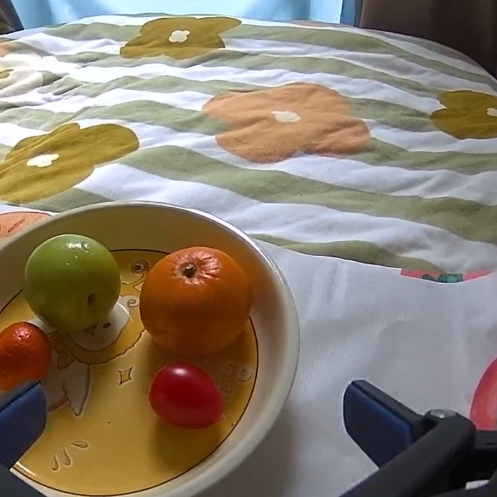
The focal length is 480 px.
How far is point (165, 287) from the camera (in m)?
0.238
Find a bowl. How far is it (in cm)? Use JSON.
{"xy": [273, 289], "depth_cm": 24.7}
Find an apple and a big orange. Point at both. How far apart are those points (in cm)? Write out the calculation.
Apple: at (70, 282), depth ≈ 24.6 cm
Big orange: at (196, 300), depth ≈ 23.0 cm
Gap in the image plane ≈ 6.6 cm
Depth gap = 24.6 − 23.0 = 1.6 cm
Straight-line distance = √(gap in the image plane² + depth gap²) = √(6.6² + 1.6²) = 6.8 cm
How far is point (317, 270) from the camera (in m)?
0.299
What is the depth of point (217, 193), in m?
0.653
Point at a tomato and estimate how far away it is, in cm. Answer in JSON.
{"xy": [186, 394], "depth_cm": 21.1}
